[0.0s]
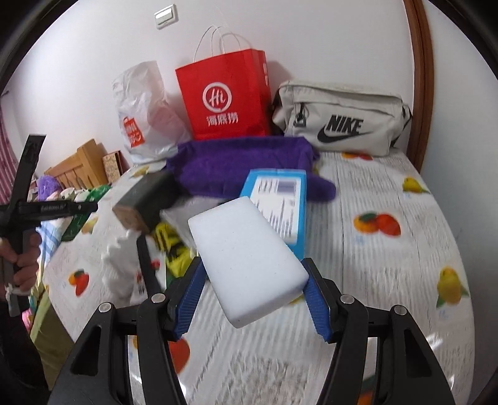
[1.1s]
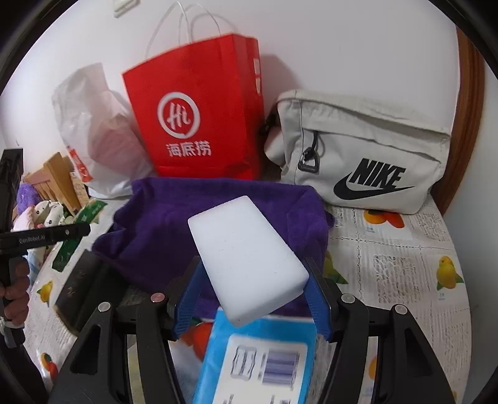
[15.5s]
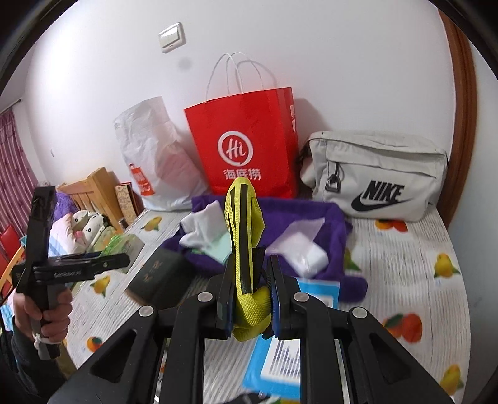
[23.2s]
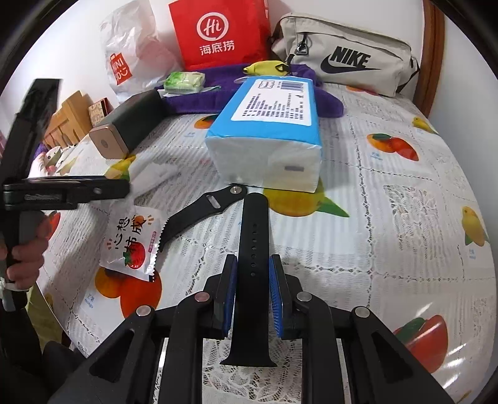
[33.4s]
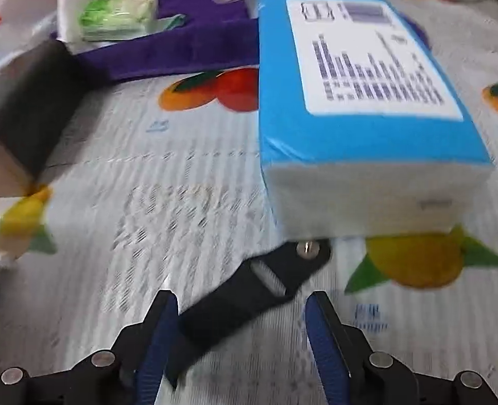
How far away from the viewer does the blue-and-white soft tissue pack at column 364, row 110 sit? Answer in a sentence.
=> The blue-and-white soft tissue pack at column 364, row 110 sits about 10.5 cm away.
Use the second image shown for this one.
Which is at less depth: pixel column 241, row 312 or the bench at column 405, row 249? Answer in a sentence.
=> Pixel column 241, row 312 is in front.
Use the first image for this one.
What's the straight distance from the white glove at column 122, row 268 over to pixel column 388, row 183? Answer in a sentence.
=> My estimate is 50.7 cm.
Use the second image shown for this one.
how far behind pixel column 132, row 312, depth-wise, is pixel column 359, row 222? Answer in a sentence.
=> Pixel column 359, row 222 is farther by 21.5 cm.
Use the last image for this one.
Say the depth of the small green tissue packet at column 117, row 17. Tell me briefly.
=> Somewhere near 25.5 cm.
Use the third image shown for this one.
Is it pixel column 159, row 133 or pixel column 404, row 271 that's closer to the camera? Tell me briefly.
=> Pixel column 404, row 271.
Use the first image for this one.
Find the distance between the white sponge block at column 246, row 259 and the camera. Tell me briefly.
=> Estimated at 10.6 cm.
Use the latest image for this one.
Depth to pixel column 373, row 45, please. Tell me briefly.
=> Estimated at 12.8 cm.
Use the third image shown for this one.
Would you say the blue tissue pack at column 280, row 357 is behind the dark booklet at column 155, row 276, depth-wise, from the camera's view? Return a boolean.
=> False
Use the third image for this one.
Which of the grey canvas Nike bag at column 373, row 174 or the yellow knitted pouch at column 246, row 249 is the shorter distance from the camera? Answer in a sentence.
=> The yellow knitted pouch sits closer.
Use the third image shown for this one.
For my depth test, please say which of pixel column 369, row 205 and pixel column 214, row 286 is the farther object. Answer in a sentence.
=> That's pixel column 369, row 205.
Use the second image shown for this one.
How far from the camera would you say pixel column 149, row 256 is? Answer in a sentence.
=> Its depth is about 26.1 cm.
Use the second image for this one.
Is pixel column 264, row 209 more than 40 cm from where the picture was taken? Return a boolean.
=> False
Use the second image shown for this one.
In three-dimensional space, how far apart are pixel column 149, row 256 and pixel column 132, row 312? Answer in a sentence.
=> That's roughly 22.5 cm.
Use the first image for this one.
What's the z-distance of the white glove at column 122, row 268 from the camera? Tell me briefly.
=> 22.9 cm from the camera.
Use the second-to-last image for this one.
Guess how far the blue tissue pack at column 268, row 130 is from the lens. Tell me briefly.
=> Around 13.0 cm.
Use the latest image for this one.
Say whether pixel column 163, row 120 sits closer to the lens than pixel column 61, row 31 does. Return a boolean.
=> True
